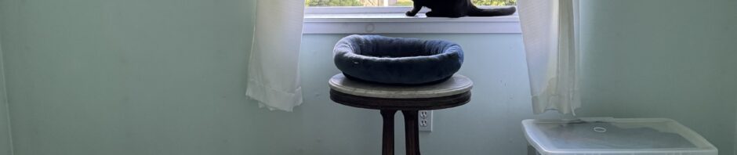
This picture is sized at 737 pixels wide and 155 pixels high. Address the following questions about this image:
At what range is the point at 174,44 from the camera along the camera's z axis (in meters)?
2.02

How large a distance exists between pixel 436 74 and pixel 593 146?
1.42ft

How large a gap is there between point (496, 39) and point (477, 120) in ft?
0.85

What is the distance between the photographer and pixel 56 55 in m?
2.07

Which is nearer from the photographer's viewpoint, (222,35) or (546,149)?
(546,149)

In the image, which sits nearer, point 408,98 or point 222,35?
point 408,98

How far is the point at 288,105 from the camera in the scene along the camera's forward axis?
1.88 metres

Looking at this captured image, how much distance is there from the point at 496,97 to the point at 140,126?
43.6 inches

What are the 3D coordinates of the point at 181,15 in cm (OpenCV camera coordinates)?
(-55, -18, 199)

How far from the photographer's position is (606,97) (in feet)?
6.42

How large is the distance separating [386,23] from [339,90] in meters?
0.38

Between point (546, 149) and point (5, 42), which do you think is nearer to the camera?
point (546, 149)

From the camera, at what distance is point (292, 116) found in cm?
207

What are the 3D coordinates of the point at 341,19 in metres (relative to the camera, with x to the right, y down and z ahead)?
(-0.08, -0.17, 1.95)

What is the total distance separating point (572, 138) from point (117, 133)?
54.4 inches

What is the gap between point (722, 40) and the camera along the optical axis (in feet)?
6.15

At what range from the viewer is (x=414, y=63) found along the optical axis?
5.16 ft

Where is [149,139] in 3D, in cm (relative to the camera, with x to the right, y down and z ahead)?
(-69, 20, 214)

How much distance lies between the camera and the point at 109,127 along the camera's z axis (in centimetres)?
214

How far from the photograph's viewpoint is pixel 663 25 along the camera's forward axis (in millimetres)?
1878

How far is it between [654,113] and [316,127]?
100 cm
